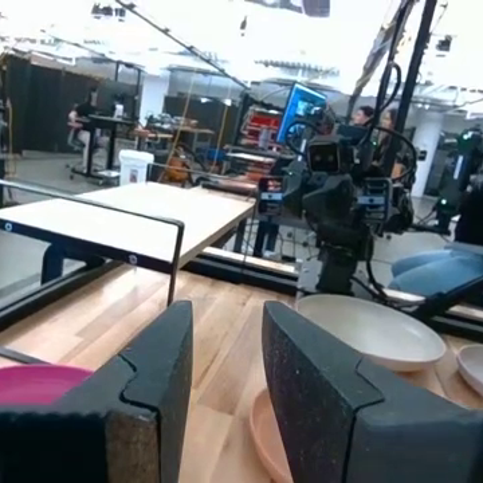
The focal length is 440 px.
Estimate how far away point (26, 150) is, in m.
4.749
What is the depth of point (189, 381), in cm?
8.9
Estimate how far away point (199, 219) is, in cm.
53.5
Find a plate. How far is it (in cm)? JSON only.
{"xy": [383, 333], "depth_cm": 61.8}
